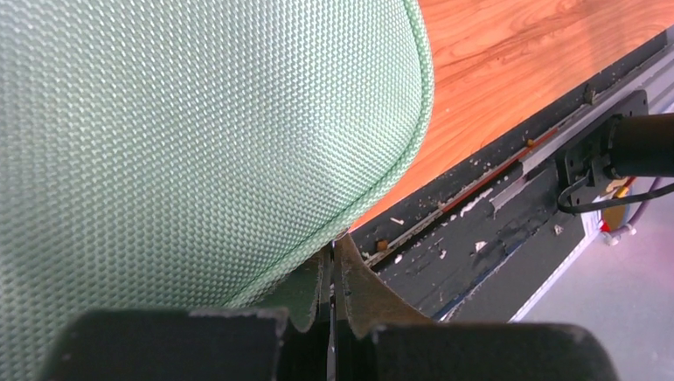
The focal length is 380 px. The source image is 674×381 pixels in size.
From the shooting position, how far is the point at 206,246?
9.3 cm

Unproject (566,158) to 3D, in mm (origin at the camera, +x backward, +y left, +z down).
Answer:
(-351, -214, -30)

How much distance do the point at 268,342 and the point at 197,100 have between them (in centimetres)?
7.4

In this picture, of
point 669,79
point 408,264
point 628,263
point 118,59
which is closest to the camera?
point 118,59

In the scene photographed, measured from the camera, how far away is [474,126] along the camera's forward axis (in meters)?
0.285

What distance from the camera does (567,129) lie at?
14.56 inches

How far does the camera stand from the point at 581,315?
399 millimetres

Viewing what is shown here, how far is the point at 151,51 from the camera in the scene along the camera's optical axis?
0.087 metres

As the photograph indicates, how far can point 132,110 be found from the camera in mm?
85

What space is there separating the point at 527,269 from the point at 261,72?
1.042 ft

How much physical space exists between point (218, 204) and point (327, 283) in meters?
0.034

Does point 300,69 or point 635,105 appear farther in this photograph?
point 635,105

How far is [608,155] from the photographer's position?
1.253 ft

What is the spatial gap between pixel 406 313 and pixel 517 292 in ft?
0.967

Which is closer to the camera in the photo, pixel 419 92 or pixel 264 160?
pixel 264 160

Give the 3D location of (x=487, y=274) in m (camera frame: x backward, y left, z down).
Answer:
(-0.302, -0.121, 0.068)

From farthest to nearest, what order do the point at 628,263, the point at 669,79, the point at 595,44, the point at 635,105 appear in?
the point at 669,79
the point at 628,263
the point at 635,105
the point at 595,44

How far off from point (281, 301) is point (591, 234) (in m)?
0.429

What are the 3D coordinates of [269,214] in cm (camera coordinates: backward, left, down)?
(-10.0, 1.8, 0.6)

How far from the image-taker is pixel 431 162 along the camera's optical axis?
260mm

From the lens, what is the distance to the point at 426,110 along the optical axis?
0.121 metres

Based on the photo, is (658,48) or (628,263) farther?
(658,48)

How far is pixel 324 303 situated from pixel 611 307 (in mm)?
499
